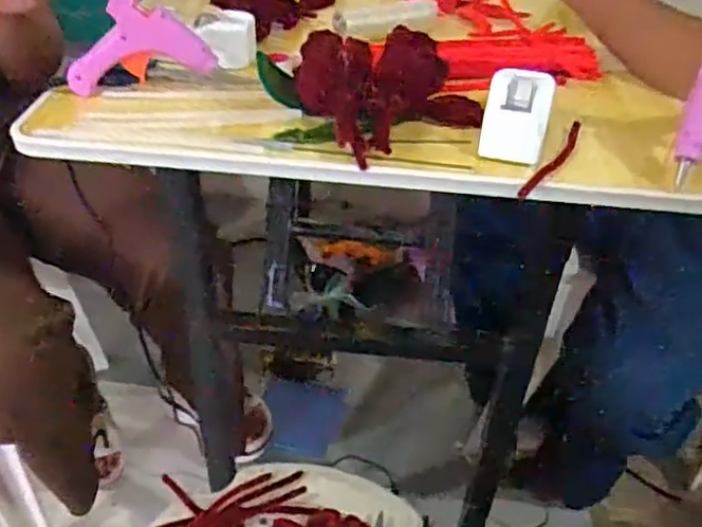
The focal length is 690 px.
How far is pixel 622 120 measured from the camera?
0.633 m

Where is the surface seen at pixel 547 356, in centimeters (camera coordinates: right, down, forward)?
(30.5, 14.4, 107.0)

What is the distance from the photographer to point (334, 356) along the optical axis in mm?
1296

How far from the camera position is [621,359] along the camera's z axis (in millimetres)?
1026

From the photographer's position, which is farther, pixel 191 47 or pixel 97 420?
pixel 97 420

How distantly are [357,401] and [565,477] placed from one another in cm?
38.7

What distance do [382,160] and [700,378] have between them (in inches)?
26.68

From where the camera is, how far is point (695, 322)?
3.176 ft

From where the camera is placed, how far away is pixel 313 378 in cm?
128.4

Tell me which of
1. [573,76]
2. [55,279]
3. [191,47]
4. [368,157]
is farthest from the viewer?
[55,279]

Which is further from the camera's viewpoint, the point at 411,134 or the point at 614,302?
the point at 614,302

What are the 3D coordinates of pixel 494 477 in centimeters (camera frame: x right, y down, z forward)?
(22.8, 34.1, 109.6)

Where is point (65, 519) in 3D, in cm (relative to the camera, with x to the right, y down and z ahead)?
(-42.5, 38.0, 102.3)

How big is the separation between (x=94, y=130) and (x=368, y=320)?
2.693 feet

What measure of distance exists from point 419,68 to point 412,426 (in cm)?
80.3

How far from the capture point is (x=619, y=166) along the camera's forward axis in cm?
58.5

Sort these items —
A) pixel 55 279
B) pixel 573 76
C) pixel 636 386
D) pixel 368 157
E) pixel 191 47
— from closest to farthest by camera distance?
pixel 368 157 < pixel 191 47 < pixel 573 76 < pixel 636 386 < pixel 55 279

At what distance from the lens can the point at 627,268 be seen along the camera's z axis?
1008 mm

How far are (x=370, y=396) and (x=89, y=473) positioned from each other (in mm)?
509

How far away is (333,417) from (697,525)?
62.8 cm

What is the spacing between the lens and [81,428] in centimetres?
97.5

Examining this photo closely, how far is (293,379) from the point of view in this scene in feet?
4.200

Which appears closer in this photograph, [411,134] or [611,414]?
[411,134]
